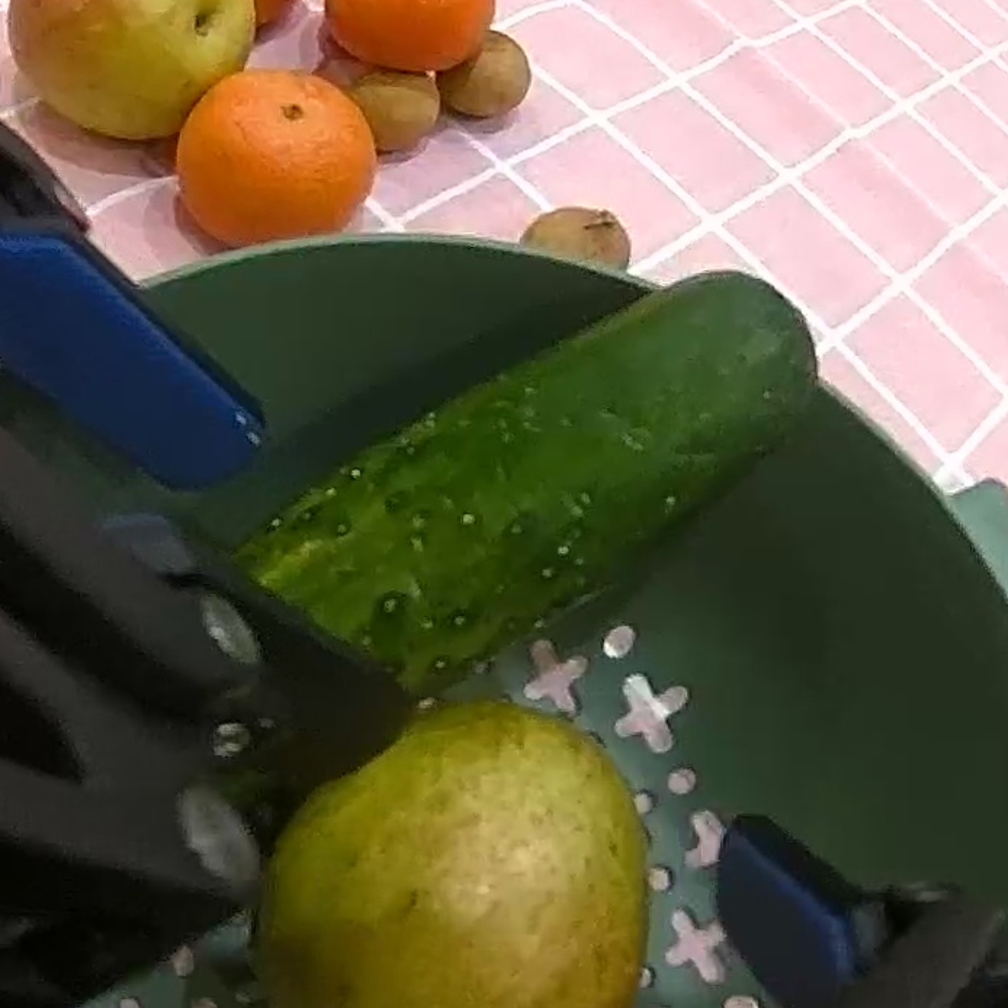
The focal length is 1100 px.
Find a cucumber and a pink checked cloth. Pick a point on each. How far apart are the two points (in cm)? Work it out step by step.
Cucumber: pixel (513, 501), depth ≈ 15.1 cm
Pink checked cloth: pixel (885, 16), depth ≈ 35.4 cm
Gap across the image ≈ 25.8 cm
Depth gap = 35.4 - 15.1 = 20.3 cm
Straight-line distance = √(gap across the image² + depth gap²) = √(25.8² + 20.3²) = 32.8 cm
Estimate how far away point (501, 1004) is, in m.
0.145
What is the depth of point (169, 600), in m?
0.081
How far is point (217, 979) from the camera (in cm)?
19.5
